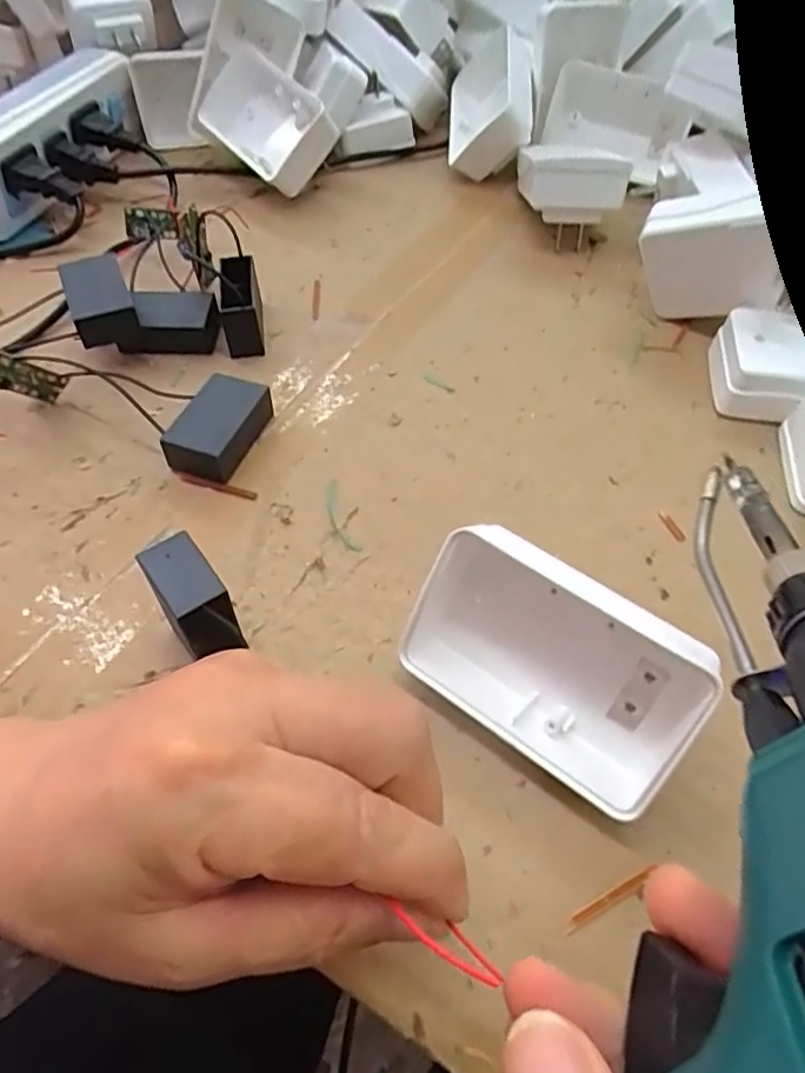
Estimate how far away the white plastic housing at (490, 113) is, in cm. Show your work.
Edge pixels: (500, 25), (493, 173)
True span ≈ 10.0 cm
Span in the image = sqrt((500 - 493)^2 + (173 - 25)^2) = 148 px
Focal length ≈ 670 px
Distance = focal length * true span / span in the image = 670 * 10.0 / 148 = 45.3 cm
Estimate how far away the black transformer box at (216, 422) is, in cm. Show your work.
Edge pixels: (248, 381), (184, 474)
True span ≈ 5.1 cm
Span in the image = sqrt((248 - 184)^2 + (474 - 381)^2) = 113 px
Distance = focal length * true span / span in the image = 670 * 5.1 / 113 = 30.2 cm
